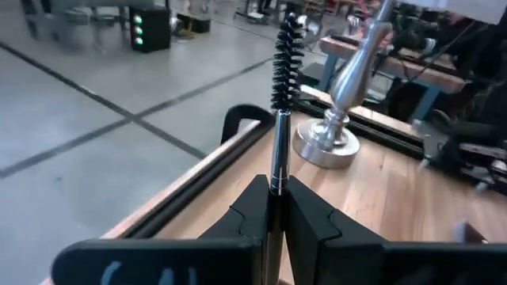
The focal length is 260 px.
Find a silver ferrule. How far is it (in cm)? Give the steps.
Position in the image: (282, 134)
Endpoints: (278, 194), (283, 110)
Size in the image = sqrt((283 - 278)^2 + (194 - 110)^2) = 84 px
Real size: about 3.1 cm
Distance = focal length * real size / size in the image = 260 * 3.1 / 84 = 9.6 cm
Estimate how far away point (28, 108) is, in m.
1.830
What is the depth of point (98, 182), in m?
1.402
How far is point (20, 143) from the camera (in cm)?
153.4
